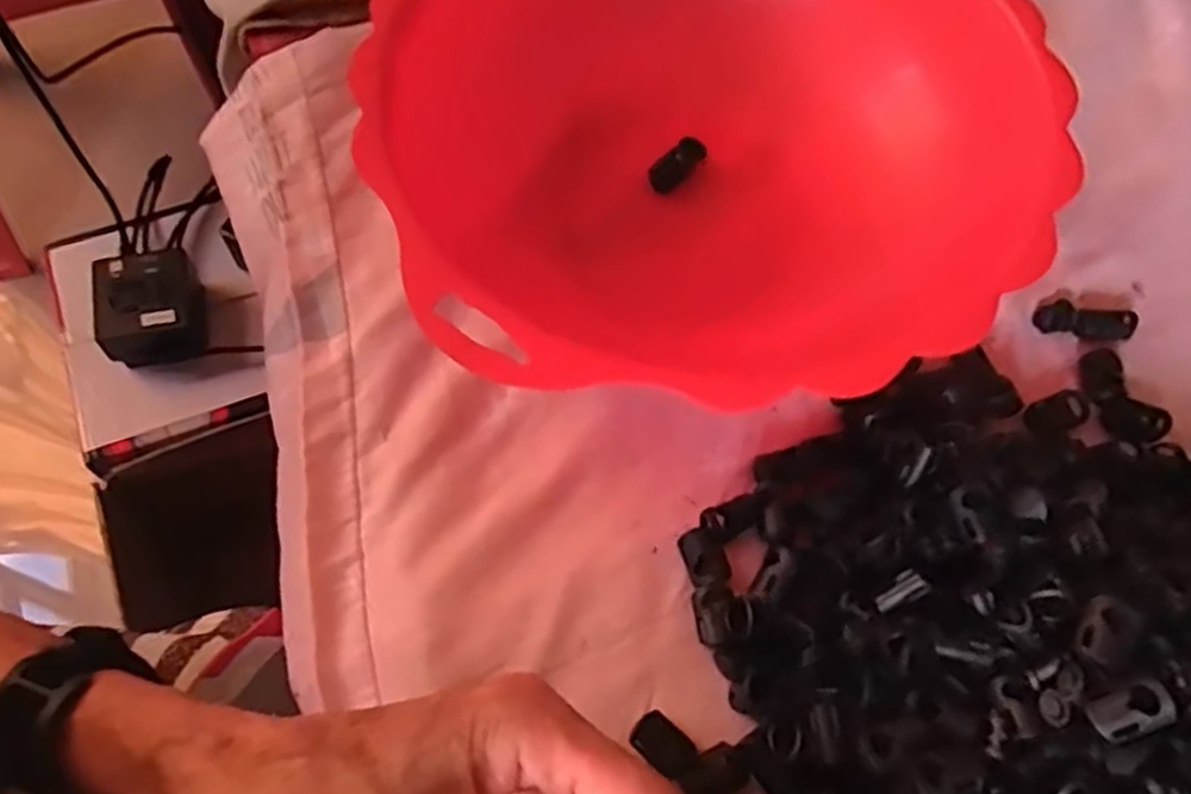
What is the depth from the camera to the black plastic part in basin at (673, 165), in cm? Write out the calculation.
Opposite edges: (651, 189), (702, 142)
Real size across the view: about 3.0 cm
Size in the image = sqrt((702 - 651)^2 + (189 - 142)^2) = 69 px
Focal length: about 840 px
Depth = focal length * real size / size in the image = 840 * 3.0 / 69 = 36.5 cm
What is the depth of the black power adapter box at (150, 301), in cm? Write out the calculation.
Opposite edges: (150, 250), (149, 367)
Real size across the view: about 9.4 cm
Size in the image = sqrt((150 - 149)^2 + (367 - 250)^2) = 117 px
Depth = focal length * real size / size in the image = 840 * 9.4 / 117 = 67.5 cm
